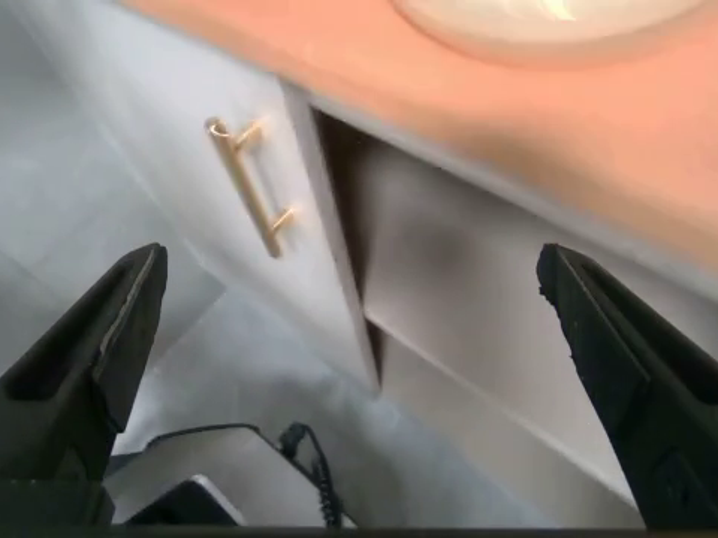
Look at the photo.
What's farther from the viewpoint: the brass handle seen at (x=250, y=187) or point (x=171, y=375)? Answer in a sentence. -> Point (x=171, y=375) sits farther back.
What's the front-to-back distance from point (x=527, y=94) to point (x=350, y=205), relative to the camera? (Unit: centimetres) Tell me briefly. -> Roughly 42.5 cm.
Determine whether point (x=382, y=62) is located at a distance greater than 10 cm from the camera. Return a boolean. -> True
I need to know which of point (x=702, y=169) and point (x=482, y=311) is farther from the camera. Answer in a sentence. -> I'd go with point (x=482, y=311).
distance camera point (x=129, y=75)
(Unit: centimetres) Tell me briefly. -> 40.0 cm, roughly.
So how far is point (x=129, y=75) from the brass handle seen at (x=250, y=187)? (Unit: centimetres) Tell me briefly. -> Somewhere around 15.3 cm.
